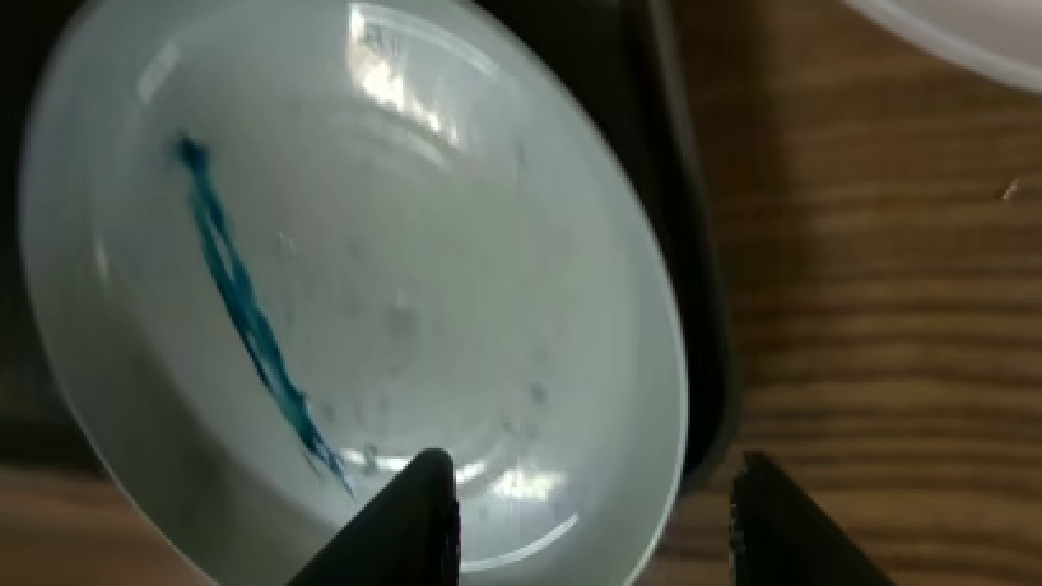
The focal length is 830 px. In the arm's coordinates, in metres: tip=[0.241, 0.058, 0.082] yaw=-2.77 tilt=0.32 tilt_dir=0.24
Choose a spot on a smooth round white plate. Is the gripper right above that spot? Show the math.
Smooth round white plate: at (444, 248)
Spot straight below the gripper: (729, 200)
Offset right in the picture ≈ -0.063 m
Offset up in the picture ≈ -0.017 m
Picture right, in the arm's axes = (cos(yaw), sin(yaw)) = (cos(-2.77), sin(-2.77)) = (-0.932, -0.363)
Picture up, in the arm's axes = (-sin(yaw), cos(yaw)) = (0.363, -0.932)
Move = offset right × picture right + offset up × picture up = -0.063 × (-0.932, -0.363) + (-0.017) × (0.363, -0.932) = (0.053, 0.039) m
Target = tip + move = (0.241, 0.058) + (0.053, 0.039) = (0.294, 0.097) m
Distance to move = √(0.053² + 0.039²) = 0.066 m
Lined up (within 0.02 m)? 0.066 ≥ 0.02, so no
